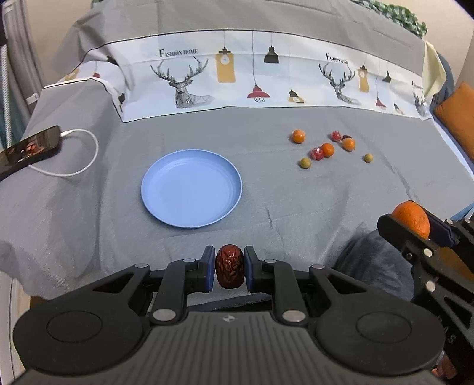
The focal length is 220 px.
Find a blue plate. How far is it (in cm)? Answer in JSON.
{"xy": [190, 189], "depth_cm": 43.5}
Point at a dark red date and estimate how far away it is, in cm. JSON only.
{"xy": [229, 258], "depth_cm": 12.8}
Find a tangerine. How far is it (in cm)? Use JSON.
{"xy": [408, 213], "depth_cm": 12.1}
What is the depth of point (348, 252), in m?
0.36
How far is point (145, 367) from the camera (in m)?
0.04
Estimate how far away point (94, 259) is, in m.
0.30
